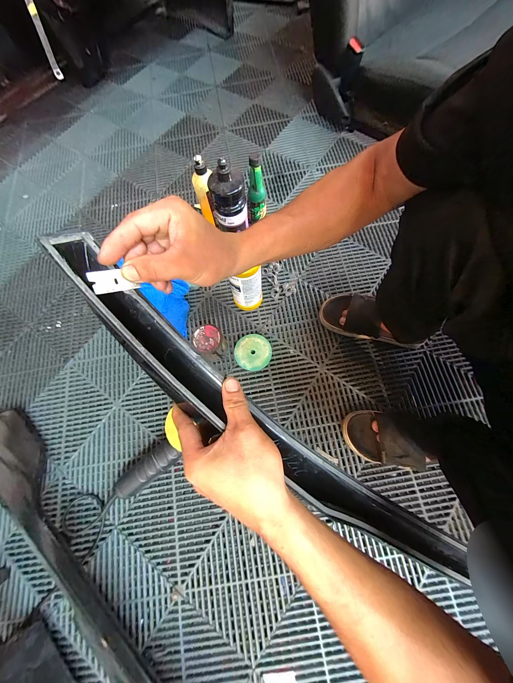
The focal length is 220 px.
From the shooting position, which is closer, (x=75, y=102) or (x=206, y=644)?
(x=206, y=644)

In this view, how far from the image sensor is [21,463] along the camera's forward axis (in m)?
0.546

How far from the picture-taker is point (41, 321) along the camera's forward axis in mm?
682

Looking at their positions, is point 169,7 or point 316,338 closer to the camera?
point 316,338

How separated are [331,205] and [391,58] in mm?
768

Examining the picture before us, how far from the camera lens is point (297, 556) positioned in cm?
17.1

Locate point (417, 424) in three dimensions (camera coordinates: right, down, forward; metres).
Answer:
(0.361, 0.187, 0.502)

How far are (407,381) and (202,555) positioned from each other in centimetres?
64.0

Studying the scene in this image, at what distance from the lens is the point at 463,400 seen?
0.557 m

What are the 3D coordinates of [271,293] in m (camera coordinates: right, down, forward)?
(0.045, -0.143, 0.667)

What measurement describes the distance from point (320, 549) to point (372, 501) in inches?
5.60

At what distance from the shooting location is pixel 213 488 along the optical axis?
189 millimetres

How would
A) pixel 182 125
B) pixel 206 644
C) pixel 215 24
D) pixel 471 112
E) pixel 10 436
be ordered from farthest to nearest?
pixel 215 24, pixel 182 125, pixel 10 436, pixel 206 644, pixel 471 112

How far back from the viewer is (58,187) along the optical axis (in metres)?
0.818

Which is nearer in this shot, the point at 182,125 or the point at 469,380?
the point at 469,380

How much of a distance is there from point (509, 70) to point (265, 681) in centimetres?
93.6

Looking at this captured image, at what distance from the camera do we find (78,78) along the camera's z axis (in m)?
0.960

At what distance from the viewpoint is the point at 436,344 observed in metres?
0.598

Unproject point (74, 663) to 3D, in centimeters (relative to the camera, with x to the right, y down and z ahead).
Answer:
(-37.6, 66.5, 46.2)

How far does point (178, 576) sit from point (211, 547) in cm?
8.8

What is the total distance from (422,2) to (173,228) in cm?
118.0

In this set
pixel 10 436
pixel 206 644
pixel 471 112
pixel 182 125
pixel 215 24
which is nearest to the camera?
pixel 471 112

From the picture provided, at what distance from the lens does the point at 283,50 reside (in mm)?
985
